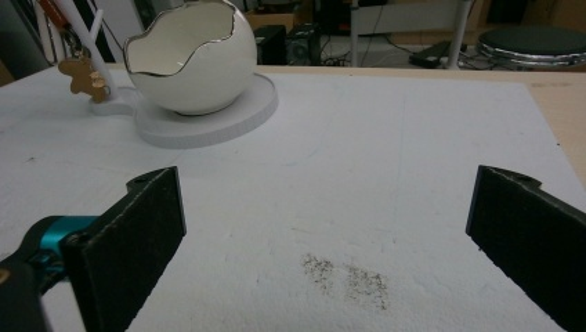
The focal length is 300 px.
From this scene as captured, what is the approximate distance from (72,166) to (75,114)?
144 mm

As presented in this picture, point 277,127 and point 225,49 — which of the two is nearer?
point 225,49

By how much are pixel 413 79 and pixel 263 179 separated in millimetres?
241

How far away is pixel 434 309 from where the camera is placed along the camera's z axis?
0.508 ft

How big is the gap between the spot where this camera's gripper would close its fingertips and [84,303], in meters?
0.077

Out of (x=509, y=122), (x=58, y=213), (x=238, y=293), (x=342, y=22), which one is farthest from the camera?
(x=342, y=22)

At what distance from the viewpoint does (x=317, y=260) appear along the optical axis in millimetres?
185

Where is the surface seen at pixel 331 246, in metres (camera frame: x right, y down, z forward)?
(0.024, 0.052, 0.191)

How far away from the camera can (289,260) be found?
0.613 ft

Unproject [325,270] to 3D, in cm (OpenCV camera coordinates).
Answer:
(1.9, 6.3, 17.9)

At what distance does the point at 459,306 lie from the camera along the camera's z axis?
0.506 feet

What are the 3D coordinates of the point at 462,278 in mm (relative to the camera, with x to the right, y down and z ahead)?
(94, 63, 166)

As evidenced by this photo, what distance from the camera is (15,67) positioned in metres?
1.696

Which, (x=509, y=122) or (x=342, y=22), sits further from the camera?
(x=342, y=22)

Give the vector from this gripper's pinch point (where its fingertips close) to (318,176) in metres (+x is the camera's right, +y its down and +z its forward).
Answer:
(0.012, 0.002, 0.134)

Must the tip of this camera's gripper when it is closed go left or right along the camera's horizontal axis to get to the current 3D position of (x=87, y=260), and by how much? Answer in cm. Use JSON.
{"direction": "left", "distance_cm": 4.5}

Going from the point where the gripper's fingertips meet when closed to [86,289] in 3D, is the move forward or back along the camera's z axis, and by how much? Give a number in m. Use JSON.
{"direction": "back", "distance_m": 0.058}

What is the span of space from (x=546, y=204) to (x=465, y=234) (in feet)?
0.456

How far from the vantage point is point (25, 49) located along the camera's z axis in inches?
63.04

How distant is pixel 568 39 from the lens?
3.015 feet

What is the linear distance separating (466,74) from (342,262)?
14.48 inches

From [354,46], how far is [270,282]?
1823 mm

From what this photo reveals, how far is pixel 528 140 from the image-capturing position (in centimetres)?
25.3

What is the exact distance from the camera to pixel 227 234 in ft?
0.685

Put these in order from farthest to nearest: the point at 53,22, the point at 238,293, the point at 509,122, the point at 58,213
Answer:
the point at 53,22 → the point at 509,122 → the point at 58,213 → the point at 238,293

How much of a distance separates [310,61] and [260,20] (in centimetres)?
109.8

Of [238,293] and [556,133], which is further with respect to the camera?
[556,133]
